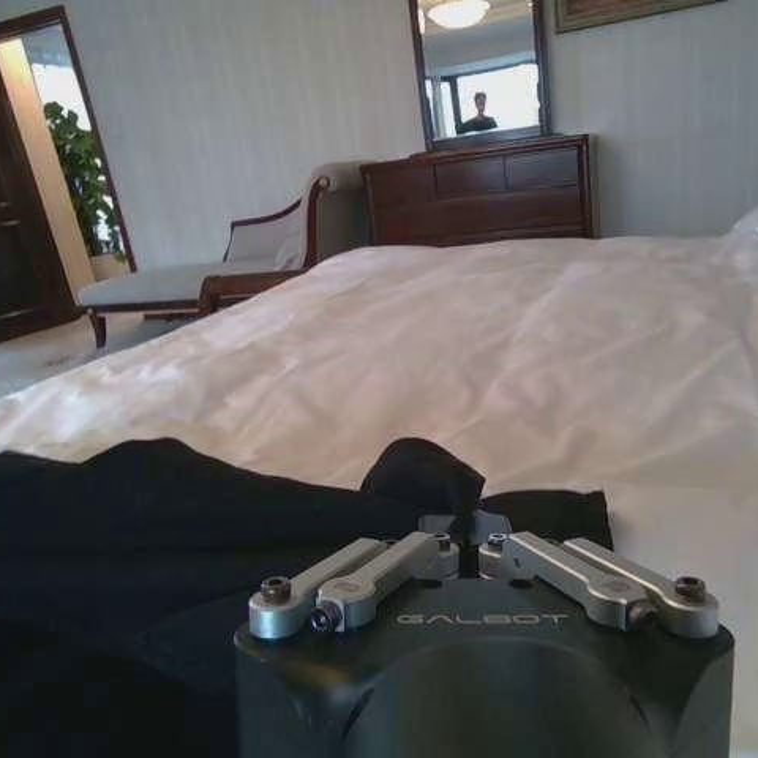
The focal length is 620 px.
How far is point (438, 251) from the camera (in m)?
1.508
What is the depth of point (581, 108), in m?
3.211
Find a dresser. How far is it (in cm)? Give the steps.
Position in the image: (526, 188)
Edges: (367, 198), (594, 185)
Size in pixels = √((594 - 367)² + (198 - 185)²) = 227 px
True size ≈ 115.1 cm
Distance from the camera = focal length · true size / size in pixels = 620 · 115.1 / 227 = 314.4 cm
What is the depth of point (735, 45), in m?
2.915
